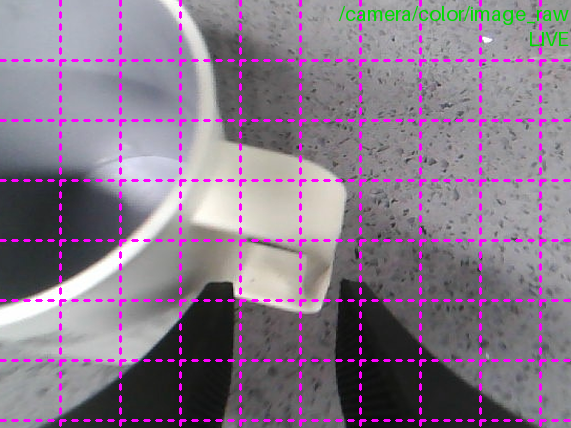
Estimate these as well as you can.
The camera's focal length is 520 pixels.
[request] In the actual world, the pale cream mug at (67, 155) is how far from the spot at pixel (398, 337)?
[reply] 13.8 centimetres
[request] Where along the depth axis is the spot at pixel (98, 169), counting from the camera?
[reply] 19.5 centimetres
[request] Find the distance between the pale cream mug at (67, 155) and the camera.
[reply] 18.1 centimetres
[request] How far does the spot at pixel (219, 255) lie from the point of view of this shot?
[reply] 13.9 centimetres
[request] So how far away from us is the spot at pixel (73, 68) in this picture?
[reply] 14.8 centimetres
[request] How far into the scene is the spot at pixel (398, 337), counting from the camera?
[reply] 8.9 centimetres
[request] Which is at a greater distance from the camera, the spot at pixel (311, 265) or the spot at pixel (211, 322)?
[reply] the spot at pixel (311, 265)
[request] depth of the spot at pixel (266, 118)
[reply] 20.8 centimetres
